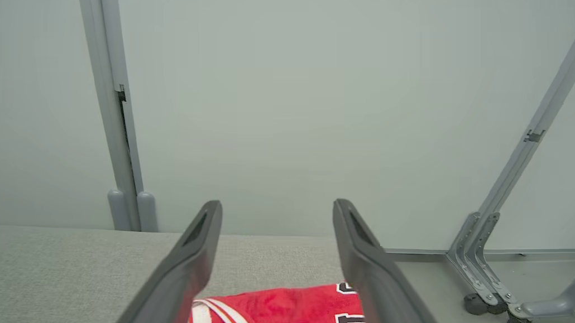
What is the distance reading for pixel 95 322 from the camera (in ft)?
0.82

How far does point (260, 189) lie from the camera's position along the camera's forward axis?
1.892ft

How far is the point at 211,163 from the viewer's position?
1.816 feet

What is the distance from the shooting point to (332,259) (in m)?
0.40

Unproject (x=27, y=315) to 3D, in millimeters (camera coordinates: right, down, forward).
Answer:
(-250, 149, 240)

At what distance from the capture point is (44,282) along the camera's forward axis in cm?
27.5

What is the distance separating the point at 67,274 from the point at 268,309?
231mm

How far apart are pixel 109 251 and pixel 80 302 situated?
7.7cm

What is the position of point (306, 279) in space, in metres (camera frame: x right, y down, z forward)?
(0.025, 0.153, 0.358)

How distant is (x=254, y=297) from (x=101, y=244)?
0.735 feet

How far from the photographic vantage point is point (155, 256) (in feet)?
1.12

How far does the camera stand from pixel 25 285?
267 millimetres

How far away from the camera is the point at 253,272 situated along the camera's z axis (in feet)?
1.15
